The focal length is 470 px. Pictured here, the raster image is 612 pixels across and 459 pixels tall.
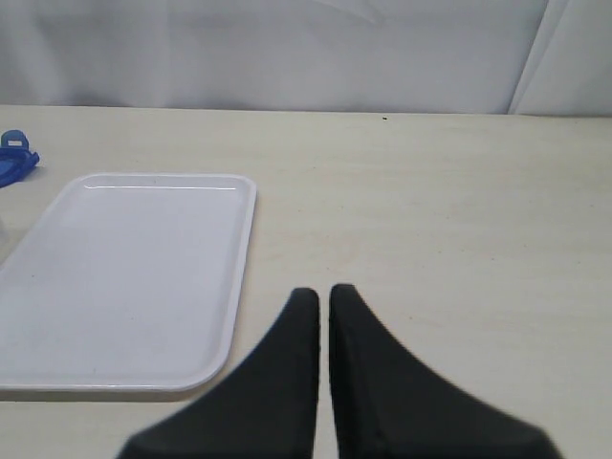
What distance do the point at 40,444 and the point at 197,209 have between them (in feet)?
0.792

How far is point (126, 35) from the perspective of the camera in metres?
0.635

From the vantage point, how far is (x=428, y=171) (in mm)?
542

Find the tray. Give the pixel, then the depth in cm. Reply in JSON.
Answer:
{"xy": [125, 277], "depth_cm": 38.5}

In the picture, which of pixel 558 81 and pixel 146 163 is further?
pixel 558 81

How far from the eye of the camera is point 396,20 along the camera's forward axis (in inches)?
24.35

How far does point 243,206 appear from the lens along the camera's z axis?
18.54 inches

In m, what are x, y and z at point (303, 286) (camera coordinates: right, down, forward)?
(-0.001, 0.060, 0.375)

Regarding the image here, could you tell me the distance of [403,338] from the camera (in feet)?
1.101

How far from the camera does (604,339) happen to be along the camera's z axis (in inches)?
13.73

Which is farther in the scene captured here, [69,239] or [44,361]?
[69,239]

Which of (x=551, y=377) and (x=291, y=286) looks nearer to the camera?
(x=551, y=377)

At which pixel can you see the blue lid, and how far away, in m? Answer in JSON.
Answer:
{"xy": [14, 163], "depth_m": 0.509}

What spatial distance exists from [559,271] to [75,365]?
384mm

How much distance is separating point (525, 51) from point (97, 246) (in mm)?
578

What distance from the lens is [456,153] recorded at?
58.0 centimetres

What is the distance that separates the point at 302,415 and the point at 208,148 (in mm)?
540

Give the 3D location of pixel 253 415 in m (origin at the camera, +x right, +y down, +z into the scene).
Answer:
(-0.007, 0.027, 0.061)

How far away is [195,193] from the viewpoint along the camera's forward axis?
19.28 inches
